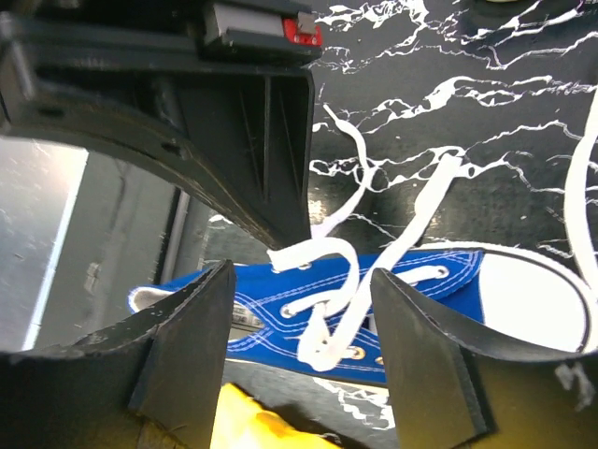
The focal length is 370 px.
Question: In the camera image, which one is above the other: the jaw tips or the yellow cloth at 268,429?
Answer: The jaw tips appear above the yellow cloth at 268,429 in the camera image.

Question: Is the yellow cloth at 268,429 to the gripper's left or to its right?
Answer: Easy: left.

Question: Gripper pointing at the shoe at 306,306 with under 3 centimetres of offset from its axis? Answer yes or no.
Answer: No.

